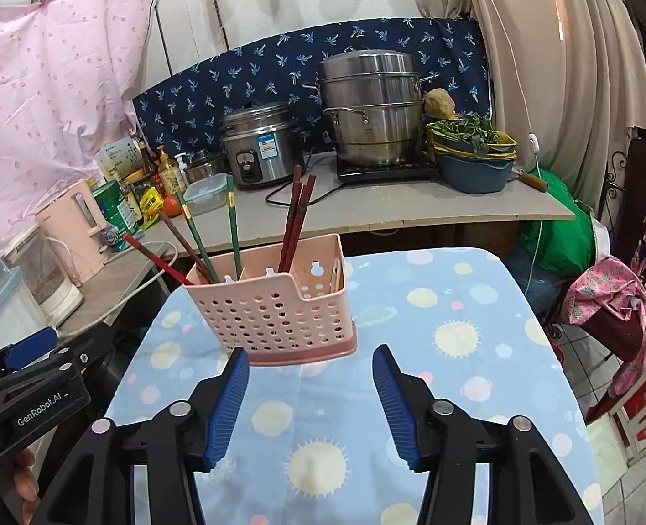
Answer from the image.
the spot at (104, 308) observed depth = 438 millimeters
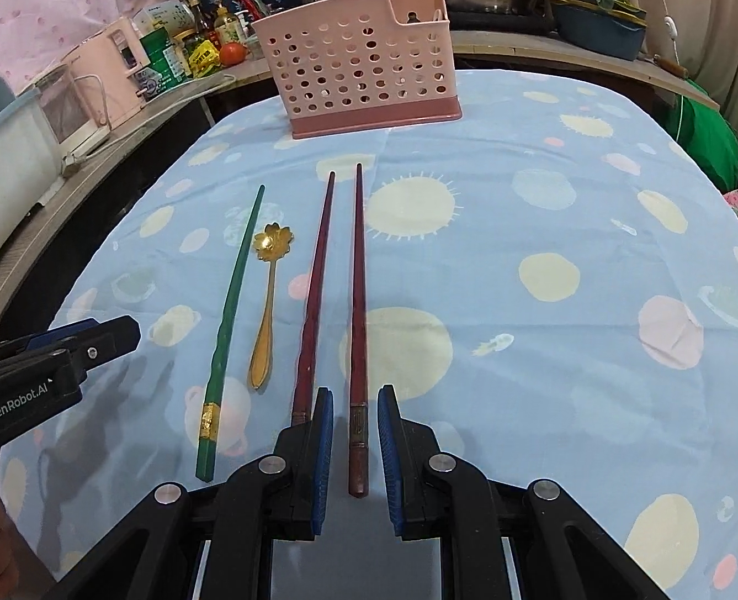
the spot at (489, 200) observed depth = 211 millimeters
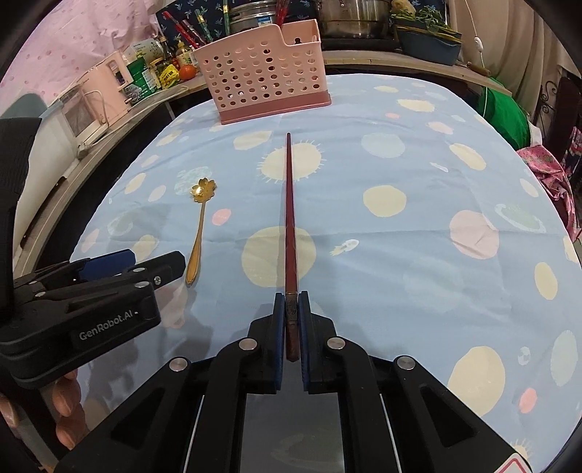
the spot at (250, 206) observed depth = 192 millimeters
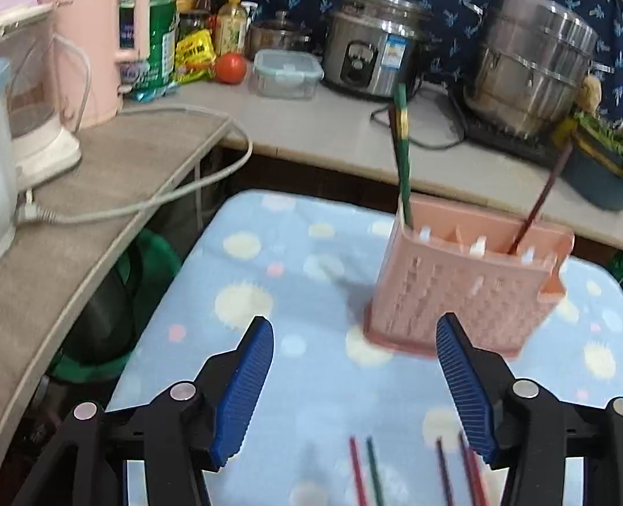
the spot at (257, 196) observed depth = 522 millimeters
